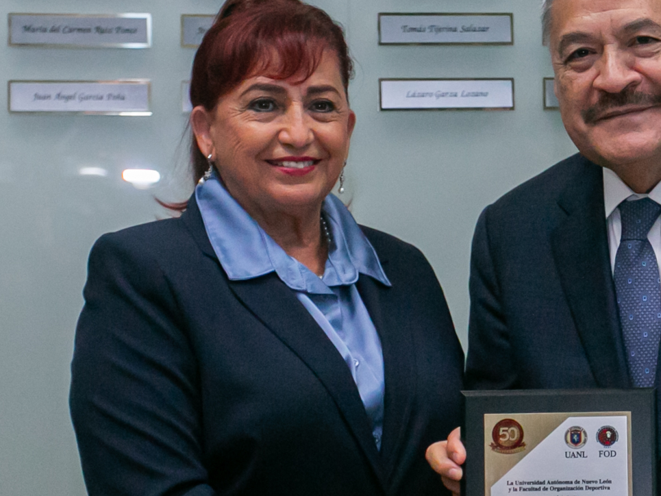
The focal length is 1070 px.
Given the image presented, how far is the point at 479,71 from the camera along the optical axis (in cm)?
270

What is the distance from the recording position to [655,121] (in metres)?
1.72

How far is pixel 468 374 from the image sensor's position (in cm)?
201

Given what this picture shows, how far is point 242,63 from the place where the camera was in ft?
6.12

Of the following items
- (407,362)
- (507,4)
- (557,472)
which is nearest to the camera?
(557,472)

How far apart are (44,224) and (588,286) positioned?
154 cm

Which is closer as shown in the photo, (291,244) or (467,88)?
(291,244)

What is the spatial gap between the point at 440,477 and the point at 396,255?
17.2 inches

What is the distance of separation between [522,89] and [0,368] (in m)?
1.48

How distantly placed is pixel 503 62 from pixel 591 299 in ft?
3.55

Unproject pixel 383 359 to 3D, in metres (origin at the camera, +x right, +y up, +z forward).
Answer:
(0.09, -0.19, 1.83)

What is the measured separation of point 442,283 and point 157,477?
1278mm

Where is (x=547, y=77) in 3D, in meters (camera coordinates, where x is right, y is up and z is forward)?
(0.55, 0.43, 2.69)

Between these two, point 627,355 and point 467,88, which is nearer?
point 627,355

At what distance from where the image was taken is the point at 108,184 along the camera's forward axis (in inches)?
110

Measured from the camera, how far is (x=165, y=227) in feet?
6.04

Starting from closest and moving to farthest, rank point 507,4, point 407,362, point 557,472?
point 557,472 → point 407,362 → point 507,4

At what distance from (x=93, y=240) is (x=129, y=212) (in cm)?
14

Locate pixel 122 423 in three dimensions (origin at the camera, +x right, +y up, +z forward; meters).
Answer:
(-0.32, -0.27, 1.69)

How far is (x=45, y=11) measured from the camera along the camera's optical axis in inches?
108

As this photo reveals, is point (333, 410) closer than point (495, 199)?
Yes

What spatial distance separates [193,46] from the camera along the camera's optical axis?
2727 millimetres

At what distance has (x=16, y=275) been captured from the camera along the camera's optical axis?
2.79m
